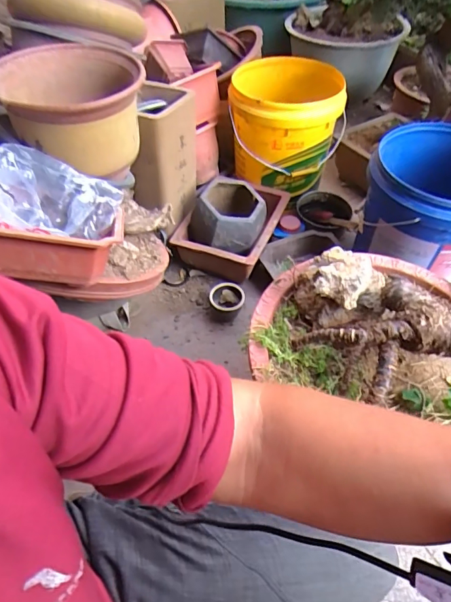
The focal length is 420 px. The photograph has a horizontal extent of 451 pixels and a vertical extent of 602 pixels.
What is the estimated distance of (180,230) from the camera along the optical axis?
3.658 feet

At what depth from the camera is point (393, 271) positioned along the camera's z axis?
2.666 ft

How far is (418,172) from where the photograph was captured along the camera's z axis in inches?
41.29

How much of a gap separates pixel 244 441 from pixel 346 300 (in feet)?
1.423

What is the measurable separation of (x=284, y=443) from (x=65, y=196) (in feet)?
2.171

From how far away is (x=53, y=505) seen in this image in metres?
0.225

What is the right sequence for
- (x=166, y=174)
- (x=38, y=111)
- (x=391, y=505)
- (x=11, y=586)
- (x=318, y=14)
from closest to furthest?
(x=11, y=586)
(x=391, y=505)
(x=38, y=111)
(x=166, y=174)
(x=318, y=14)

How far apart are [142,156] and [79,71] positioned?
0.696 ft

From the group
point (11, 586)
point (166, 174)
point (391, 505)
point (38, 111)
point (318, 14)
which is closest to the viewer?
point (11, 586)

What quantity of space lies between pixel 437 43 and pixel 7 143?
100.6cm

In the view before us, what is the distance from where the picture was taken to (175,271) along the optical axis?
3.853 ft

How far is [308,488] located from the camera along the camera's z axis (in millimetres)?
272

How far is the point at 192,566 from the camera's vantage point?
44.7cm

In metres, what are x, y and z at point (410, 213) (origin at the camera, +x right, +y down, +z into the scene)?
(0.367, -0.175, 0.835)

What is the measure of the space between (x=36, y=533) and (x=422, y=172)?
1.114 metres

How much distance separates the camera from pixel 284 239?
1.131m

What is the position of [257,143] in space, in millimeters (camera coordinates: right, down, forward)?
(86, -417, 1115)

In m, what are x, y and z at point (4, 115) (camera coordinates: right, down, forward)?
(-0.468, -0.392, 0.891)

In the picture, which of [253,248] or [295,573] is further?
[253,248]

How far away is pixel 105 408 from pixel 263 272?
1021 millimetres

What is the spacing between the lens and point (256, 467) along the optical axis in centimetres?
28.7

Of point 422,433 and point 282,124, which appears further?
point 282,124
